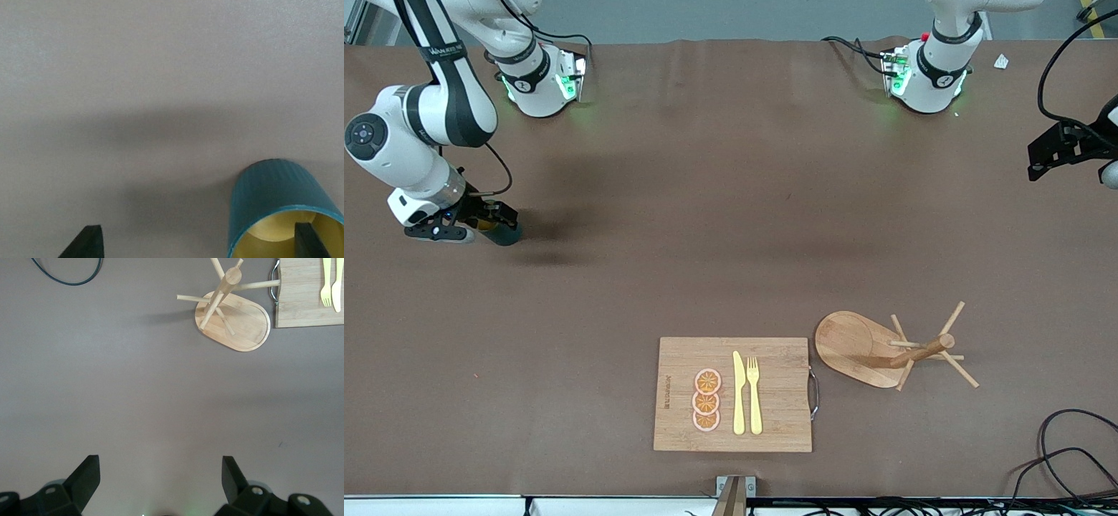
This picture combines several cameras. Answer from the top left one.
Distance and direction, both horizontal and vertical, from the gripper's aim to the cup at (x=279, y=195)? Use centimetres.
right: 4.5 cm; up: 0.8 cm
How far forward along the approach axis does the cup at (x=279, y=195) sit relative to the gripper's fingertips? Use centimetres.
approximately 2.7 cm
